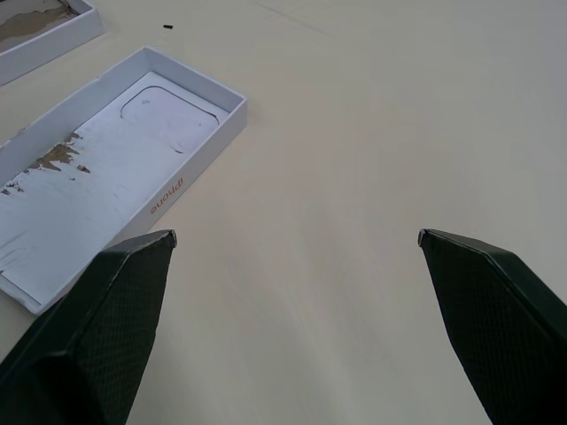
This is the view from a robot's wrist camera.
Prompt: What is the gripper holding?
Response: Nothing

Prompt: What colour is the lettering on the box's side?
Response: The lettering is orange-red.

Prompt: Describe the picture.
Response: Two dark gripper fingers are open above a pale, mostly bare surface, with a shallow white box with torn patches inside at the left and part of a similar one in the top left corner.

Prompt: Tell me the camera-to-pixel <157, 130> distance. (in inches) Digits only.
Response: 10.2

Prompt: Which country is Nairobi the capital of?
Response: Kenya

